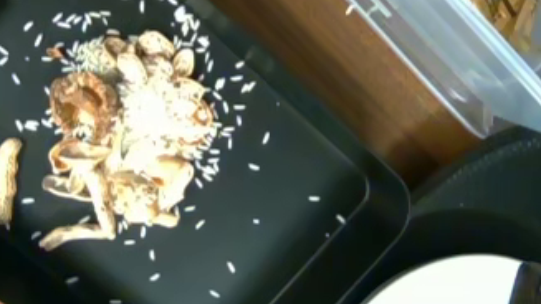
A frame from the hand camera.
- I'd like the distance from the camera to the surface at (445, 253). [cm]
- around 35.8cm
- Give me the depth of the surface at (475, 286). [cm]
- around 36.1cm
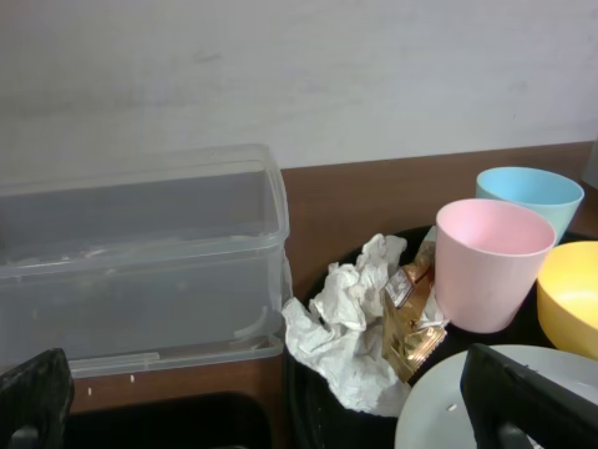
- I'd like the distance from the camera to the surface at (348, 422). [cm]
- around 26.1cm
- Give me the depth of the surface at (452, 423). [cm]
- around 25.6cm
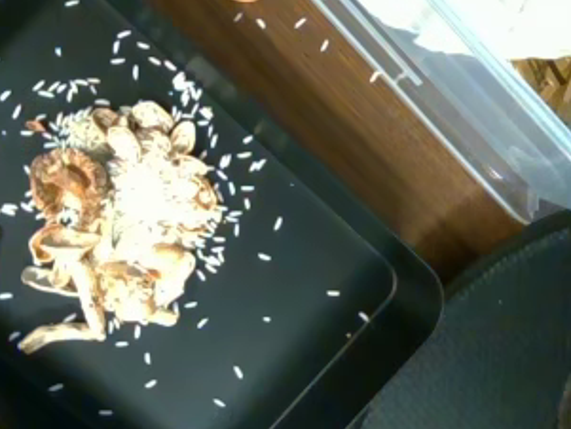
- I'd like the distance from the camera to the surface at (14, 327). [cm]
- around 30.8cm
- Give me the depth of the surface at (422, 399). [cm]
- around 35.2cm
